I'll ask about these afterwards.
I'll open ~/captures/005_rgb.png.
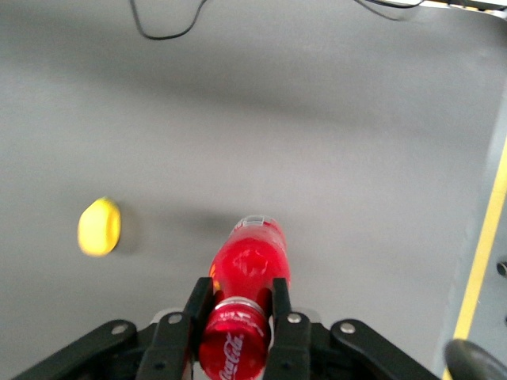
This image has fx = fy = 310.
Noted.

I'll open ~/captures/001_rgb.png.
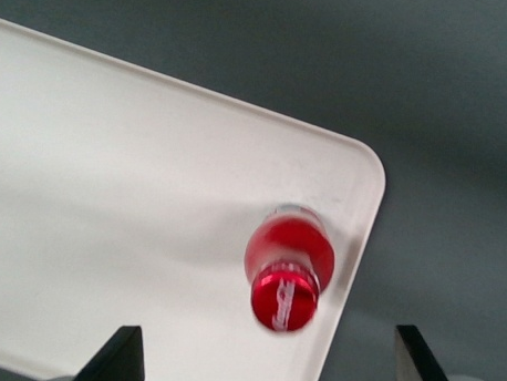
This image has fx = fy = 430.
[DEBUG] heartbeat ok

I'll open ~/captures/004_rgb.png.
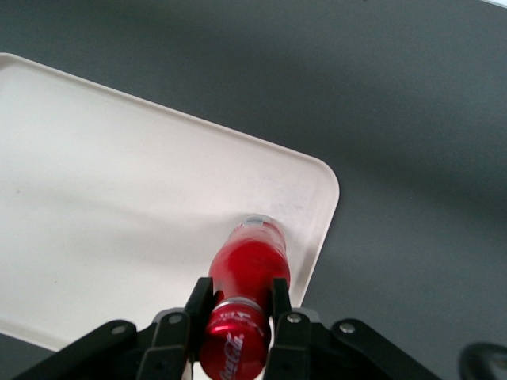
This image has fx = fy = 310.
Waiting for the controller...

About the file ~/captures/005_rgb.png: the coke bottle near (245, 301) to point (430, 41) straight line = 51.1 centimetres.
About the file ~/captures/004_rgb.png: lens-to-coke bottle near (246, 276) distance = 15.2 centimetres.
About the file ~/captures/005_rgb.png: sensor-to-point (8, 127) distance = 48.8 centimetres.
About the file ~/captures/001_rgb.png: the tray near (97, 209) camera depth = 36.1 centimetres.
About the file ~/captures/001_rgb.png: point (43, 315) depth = 36.8 centimetres.
